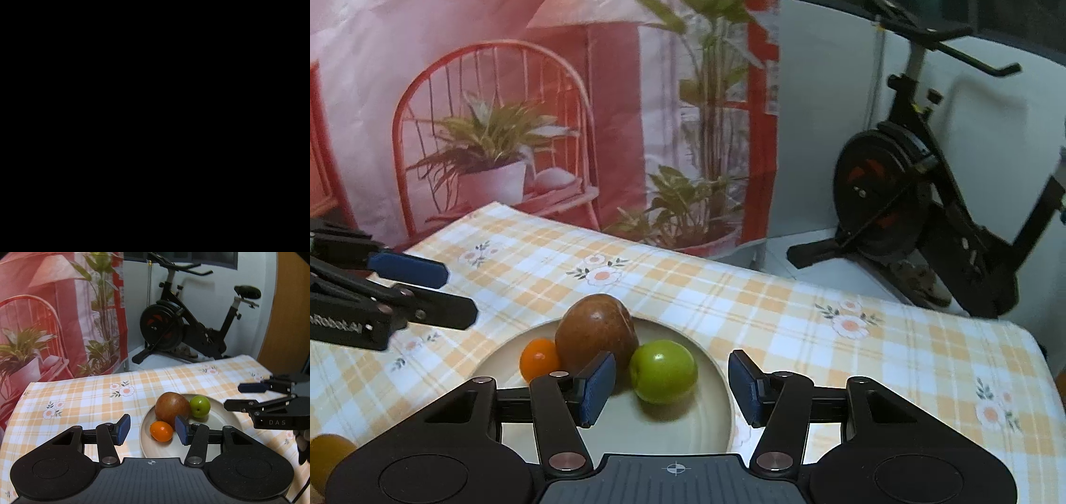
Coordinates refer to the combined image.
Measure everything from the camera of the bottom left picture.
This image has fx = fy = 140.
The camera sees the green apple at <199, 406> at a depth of 0.267 m.
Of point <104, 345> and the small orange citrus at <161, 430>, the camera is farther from point <104, 345>.
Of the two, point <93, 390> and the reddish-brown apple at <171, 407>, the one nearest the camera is the reddish-brown apple at <171, 407>.
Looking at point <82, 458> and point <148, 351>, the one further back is point <148, 351>.
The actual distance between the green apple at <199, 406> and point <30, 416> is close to 0.416 m.
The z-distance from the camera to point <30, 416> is 0.274 m.
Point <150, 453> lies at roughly 0.219 m from the camera.
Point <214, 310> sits 1.147 m from the camera.
